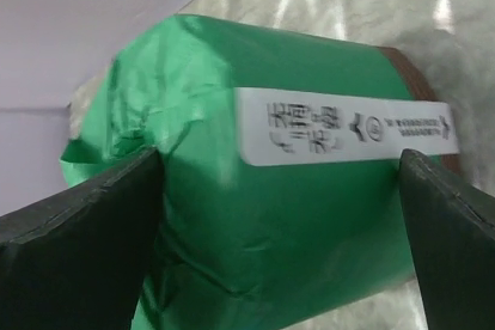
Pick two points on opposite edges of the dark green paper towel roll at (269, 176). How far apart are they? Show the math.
True size: about 9.4 cm
Edges: (212, 18), (319, 314)
Size in pixels = sqrt((319 - 212)^2 + (314 - 18)^2) = 315 px
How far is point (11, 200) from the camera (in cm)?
53.3
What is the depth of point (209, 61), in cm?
12.8
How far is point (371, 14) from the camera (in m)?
0.227
